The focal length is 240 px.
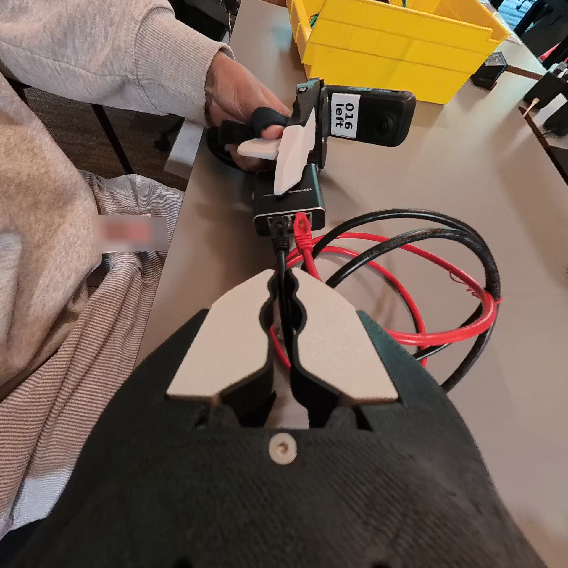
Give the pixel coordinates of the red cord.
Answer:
(302, 233)

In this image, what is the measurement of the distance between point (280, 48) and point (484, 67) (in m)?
0.411

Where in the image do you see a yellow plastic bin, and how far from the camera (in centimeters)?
(390, 46), 34.1 centimeters

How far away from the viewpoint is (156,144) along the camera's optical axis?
117.9 cm

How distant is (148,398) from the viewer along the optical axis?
6.3 centimetres

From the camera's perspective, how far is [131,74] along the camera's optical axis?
23.2 cm

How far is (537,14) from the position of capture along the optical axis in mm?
1930

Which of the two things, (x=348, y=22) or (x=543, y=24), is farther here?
(x=543, y=24)

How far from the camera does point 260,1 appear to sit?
474 millimetres

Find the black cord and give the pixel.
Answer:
[280,245]

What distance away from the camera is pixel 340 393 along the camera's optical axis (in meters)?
0.066

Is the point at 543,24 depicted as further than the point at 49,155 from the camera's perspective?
Yes

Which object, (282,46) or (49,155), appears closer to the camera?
(49,155)

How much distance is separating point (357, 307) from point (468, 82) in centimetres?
60.7

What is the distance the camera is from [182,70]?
8.91 inches

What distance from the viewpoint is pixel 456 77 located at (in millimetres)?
390

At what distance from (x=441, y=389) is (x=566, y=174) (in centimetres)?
60.4

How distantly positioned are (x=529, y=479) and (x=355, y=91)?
0.371m

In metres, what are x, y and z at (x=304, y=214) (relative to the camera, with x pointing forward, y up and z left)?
(0.166, 0.048, -0.014)

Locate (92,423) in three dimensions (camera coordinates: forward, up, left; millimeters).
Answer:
(225, -132, 181)

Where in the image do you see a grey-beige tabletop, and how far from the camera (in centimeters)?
(430, 190), 32.7 centimeters
